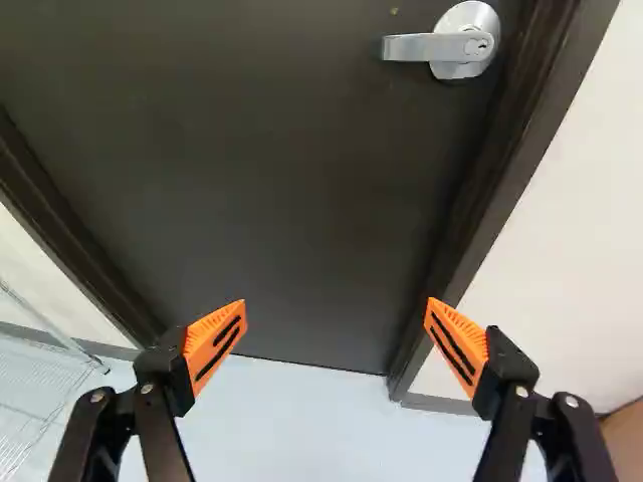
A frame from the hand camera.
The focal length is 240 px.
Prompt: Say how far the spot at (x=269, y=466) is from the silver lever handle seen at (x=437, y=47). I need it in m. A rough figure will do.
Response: 1.11m

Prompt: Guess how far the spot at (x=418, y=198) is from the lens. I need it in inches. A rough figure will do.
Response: 18in

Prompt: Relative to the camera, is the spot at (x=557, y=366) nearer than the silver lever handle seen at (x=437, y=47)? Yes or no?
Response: no

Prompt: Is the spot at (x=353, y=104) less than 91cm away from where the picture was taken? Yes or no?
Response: yes

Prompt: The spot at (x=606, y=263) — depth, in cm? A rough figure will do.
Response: 46cm

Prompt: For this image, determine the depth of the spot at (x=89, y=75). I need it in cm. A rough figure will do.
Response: 41cm

